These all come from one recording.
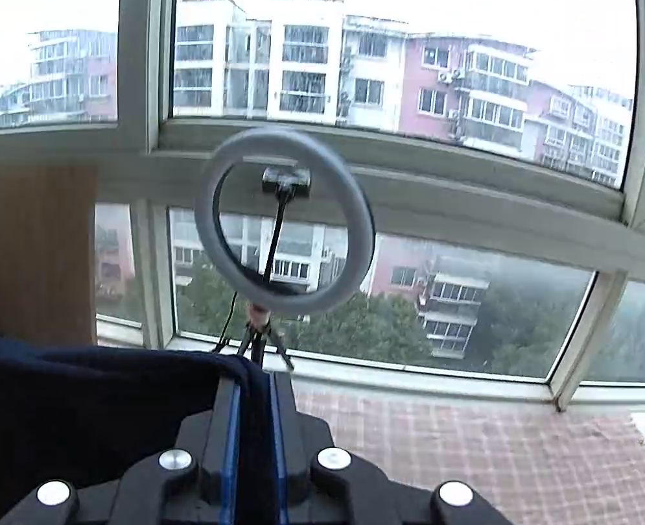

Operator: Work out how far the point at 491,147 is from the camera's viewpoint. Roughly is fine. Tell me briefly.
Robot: Depth: 26 inches.
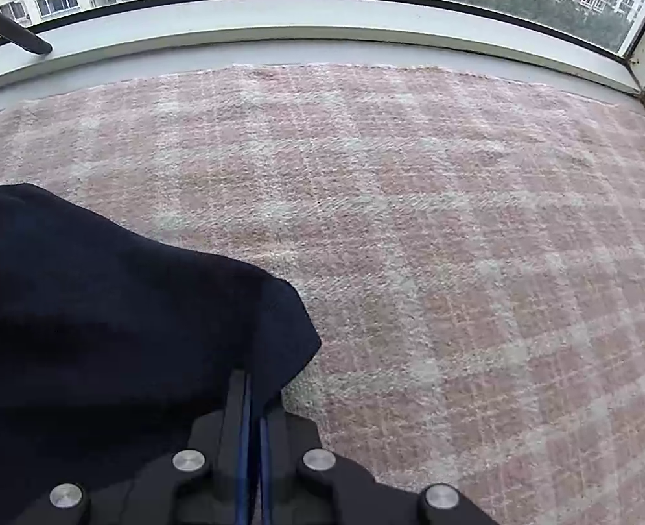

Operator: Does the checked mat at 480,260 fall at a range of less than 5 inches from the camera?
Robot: no
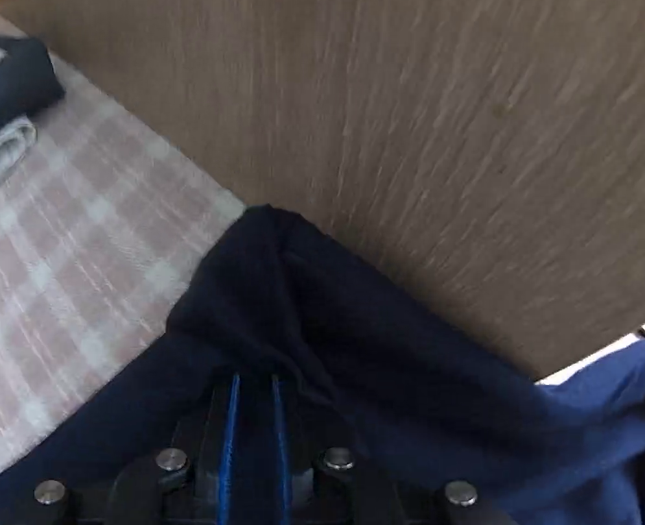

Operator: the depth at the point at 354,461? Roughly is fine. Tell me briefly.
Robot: Somewhere near 3 inches.
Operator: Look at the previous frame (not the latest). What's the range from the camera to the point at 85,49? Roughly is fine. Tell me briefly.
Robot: Roughly 8 inches.
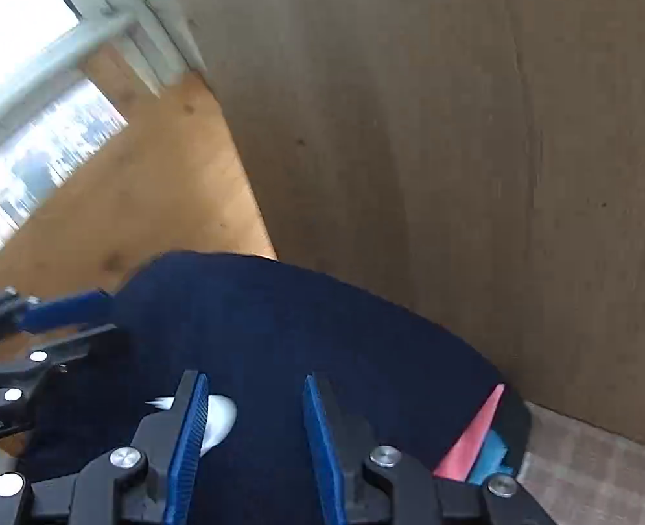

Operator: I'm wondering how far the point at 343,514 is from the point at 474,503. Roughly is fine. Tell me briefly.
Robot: That's roughly 1 inch.
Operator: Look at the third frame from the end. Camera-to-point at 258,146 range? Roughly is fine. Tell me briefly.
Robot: 8 inches, roughly.
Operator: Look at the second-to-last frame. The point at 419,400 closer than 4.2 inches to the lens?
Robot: no
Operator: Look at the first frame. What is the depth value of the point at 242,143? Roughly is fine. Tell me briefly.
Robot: 20 inches or so.
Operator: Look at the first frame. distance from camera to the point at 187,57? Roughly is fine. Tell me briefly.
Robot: 24 inches.
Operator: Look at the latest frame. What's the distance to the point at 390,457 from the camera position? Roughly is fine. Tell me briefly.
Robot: Somewhere near 3 inches.
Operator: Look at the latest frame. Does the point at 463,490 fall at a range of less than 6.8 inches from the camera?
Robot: yes
